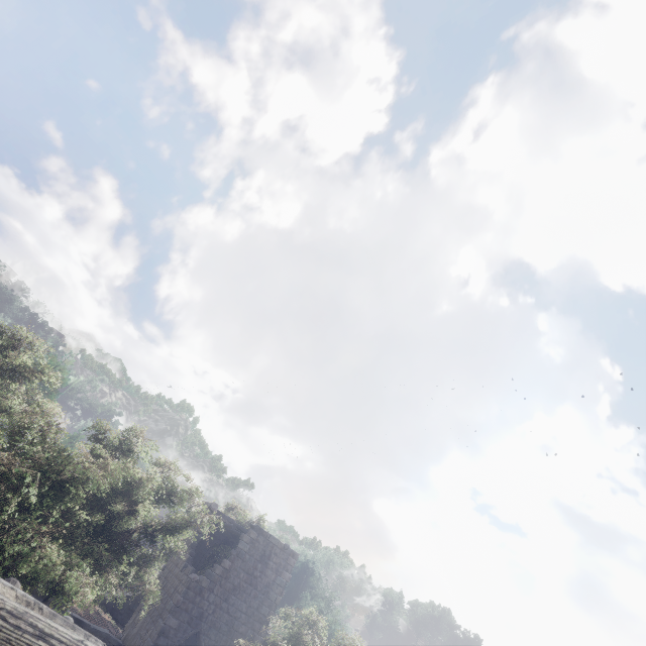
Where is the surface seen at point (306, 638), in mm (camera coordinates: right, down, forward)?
(-792, 15007, 15367)

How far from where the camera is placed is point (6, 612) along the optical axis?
10.6ft

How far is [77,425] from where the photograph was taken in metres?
65.2

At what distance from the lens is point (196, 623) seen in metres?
18.1

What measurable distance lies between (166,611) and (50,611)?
20.2 m

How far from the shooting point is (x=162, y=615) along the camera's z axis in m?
18.2

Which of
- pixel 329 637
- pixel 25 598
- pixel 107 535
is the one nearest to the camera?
pixel 25 598

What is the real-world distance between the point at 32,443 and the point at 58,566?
18.0 ft

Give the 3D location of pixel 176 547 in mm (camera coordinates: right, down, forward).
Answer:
(-6700, 10245, 14734)

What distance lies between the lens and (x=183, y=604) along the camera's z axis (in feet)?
59.3

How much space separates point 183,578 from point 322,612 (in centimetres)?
1918

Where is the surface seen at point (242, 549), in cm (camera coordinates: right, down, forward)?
(-513, 1448, 2064)

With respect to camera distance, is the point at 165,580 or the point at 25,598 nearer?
the point at 25,598

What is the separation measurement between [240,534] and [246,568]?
2.08 metres

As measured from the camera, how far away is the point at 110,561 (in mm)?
11461

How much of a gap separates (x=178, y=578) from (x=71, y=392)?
75.2 m

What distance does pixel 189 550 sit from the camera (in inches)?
856

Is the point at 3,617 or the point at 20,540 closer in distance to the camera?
the point at 3,617

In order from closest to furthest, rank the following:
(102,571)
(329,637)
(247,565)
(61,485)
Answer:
(61,485) < (102,571) < (247,565) < (329,637)

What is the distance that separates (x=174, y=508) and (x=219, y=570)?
870cm

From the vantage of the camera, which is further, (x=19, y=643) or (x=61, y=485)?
(x=61, y=485)

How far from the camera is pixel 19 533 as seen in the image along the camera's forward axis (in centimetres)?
757

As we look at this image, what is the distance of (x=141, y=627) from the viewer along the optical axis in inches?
745
